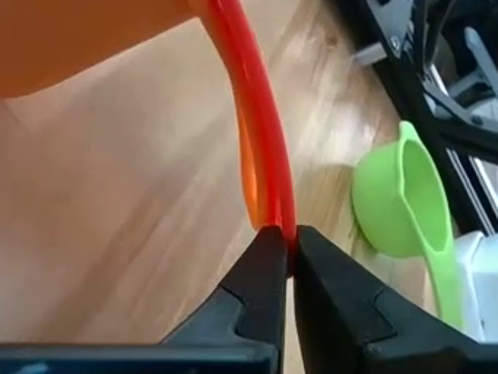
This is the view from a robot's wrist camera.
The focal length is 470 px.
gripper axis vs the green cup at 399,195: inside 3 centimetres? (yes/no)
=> no
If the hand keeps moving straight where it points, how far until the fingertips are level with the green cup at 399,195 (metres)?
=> 0.117 metres along the approach axis.
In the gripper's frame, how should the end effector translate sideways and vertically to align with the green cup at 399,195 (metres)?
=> It's 0.063 metres to the right and 0.036 metres down in the gripper's frame.
